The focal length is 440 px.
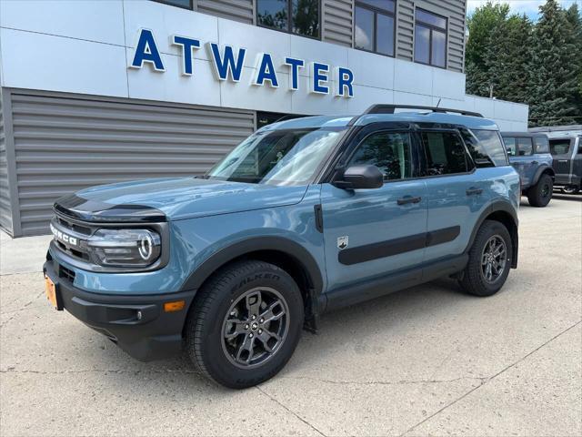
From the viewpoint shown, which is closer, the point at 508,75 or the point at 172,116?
the point at 172,116

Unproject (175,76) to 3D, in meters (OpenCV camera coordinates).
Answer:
(-2.30, -2.85, 8.83)

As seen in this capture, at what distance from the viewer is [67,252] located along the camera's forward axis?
9.08 feet

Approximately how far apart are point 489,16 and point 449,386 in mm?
52033

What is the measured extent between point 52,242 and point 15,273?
116 inches

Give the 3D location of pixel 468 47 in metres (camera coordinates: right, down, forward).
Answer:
(18.40, -17.64, 45.59)

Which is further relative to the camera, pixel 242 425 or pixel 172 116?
pixel 172 116

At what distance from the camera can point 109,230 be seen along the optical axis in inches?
95.9

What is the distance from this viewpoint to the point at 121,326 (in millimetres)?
2395

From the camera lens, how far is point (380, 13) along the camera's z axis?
1311 cm

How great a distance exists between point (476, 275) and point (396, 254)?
126 centimetres

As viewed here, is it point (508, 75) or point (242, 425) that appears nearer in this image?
point (242, 425)

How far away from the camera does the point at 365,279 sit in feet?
11.1

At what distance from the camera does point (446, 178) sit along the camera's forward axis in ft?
13.0

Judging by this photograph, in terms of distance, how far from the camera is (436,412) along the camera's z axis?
254cm

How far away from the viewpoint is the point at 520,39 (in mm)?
37625

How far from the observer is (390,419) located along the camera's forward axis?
2.48 m

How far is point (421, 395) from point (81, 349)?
251 centimetres

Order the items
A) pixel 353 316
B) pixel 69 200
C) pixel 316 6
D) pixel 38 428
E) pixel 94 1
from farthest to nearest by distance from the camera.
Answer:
pixel 316 6 → pixel 94 1 → pixel 353 316 → pixel 69 200 → pixel 38 428

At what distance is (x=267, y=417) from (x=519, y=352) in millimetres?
1987

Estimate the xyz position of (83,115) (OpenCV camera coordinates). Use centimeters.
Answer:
(-374, -186, 792)

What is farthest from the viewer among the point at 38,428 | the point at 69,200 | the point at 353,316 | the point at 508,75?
the point at 508,75

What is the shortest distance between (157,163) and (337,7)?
6605mm
